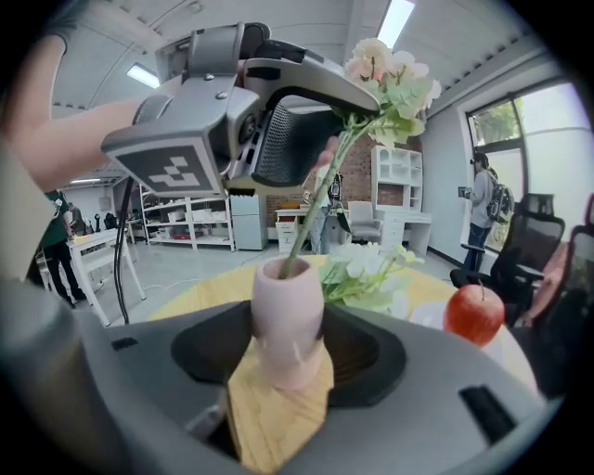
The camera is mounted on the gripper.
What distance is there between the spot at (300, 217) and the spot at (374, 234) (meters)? 1.32 m.
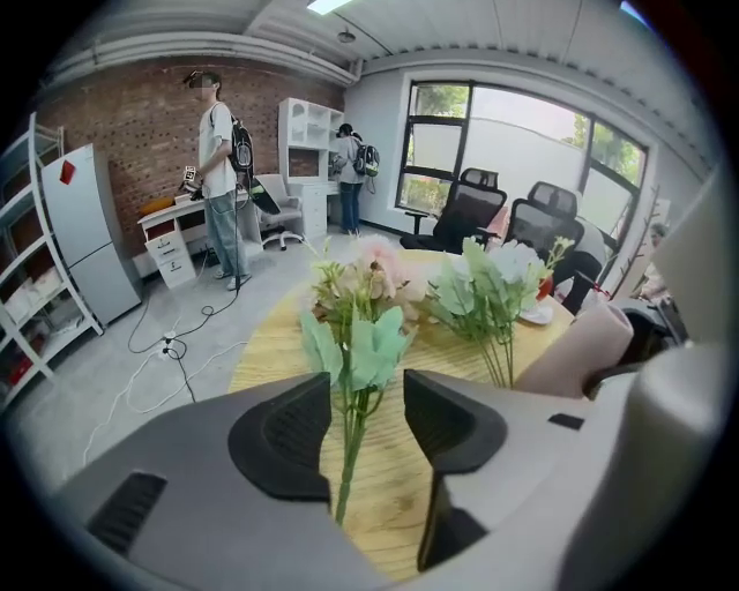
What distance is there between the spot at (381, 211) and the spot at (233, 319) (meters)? 2.61 m.
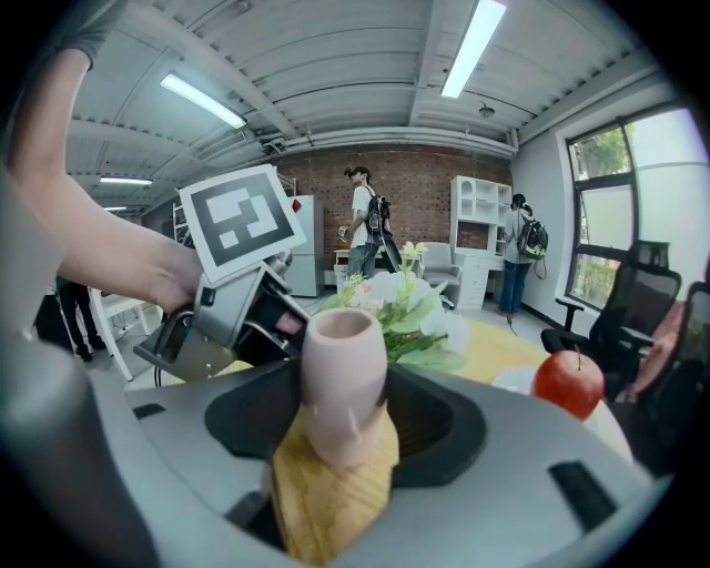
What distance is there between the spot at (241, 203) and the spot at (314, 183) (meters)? 3.06 m.
